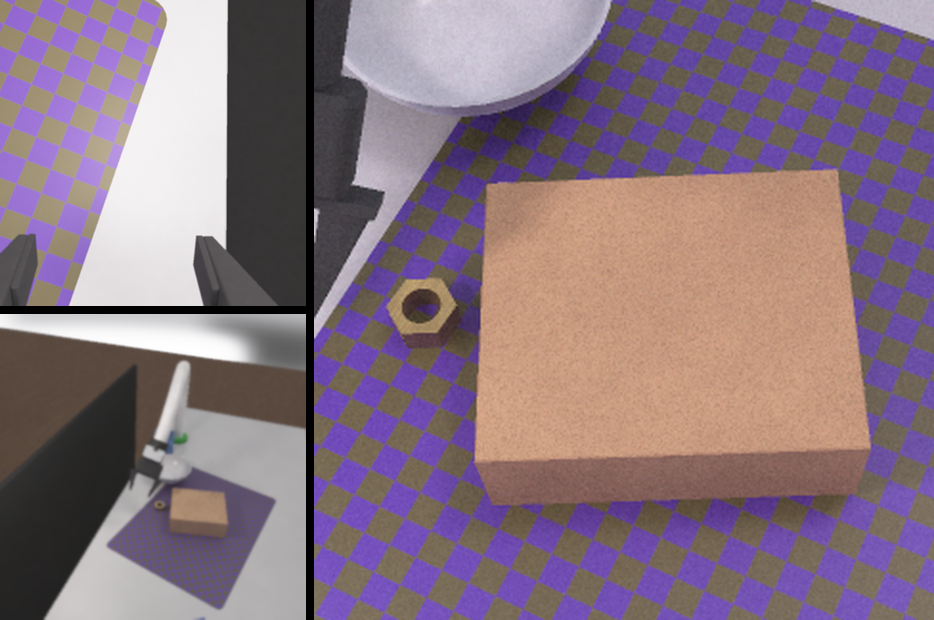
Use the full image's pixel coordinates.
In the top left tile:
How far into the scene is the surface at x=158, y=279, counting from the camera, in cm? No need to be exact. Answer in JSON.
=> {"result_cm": 24}
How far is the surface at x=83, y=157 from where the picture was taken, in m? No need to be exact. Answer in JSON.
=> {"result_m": 0.24}
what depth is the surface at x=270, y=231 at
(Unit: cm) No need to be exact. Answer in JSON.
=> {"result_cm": 60}
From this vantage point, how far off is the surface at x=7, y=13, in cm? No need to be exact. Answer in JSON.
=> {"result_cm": 24}
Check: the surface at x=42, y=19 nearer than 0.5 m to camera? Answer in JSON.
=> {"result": true}
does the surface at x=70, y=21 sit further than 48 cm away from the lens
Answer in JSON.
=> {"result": false}
